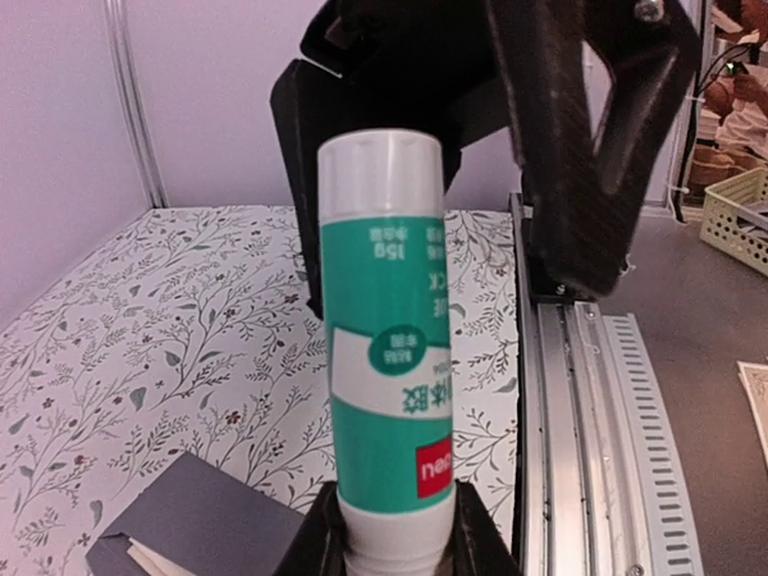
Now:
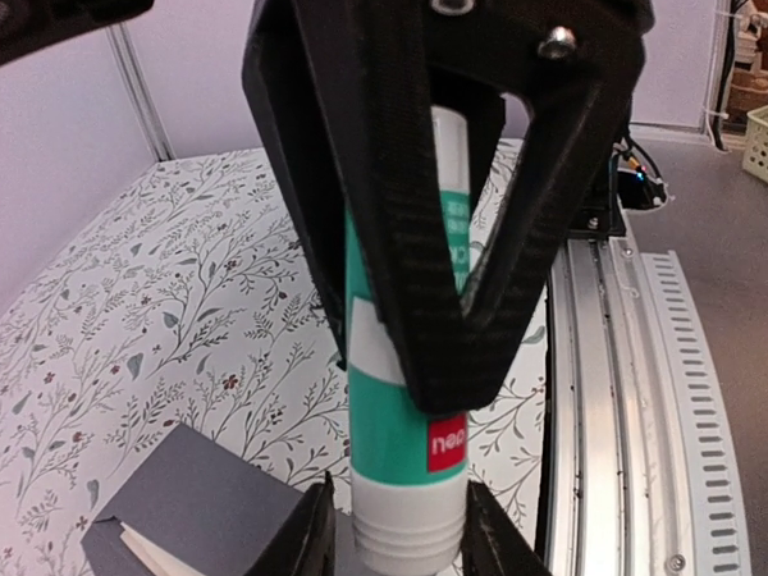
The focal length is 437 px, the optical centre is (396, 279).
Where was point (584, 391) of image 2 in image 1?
[551, 432]
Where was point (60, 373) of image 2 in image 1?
[60, 399]
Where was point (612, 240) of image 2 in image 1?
[577, 304]
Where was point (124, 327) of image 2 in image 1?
[126, 362]
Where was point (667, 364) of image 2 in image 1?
[624, 409]
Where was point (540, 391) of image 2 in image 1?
[513, 431]
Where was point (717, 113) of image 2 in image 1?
[678, 188]
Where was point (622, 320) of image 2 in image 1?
[585, 373]
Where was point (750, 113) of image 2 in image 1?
[708, 188]
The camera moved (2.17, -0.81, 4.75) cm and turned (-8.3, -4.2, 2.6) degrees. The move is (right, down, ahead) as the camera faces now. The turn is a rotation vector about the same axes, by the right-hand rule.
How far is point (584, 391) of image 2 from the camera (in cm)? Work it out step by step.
In image 1: (551, 432)
Lens distortion: too large to triangulate
Depth by eye ≈ 27.8 cm
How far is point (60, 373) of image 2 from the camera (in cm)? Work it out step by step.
In image 1: (60, 399)
Lens distortion: too large to triangulate
Depth by eye ≈ 35.7 cm
